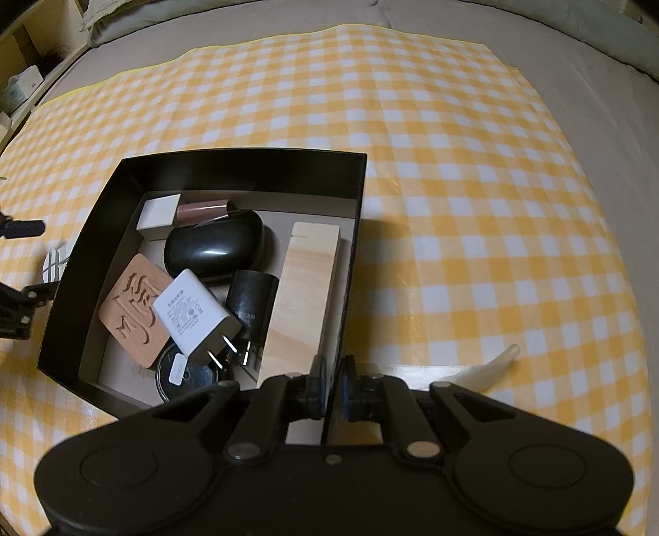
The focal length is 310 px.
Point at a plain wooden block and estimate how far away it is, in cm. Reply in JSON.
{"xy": [293, 341], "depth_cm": 17.6}
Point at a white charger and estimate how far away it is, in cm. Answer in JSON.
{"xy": [200, 326], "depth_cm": 15.3}
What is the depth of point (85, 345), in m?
0.169
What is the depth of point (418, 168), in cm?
24.2
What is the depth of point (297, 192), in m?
0.209
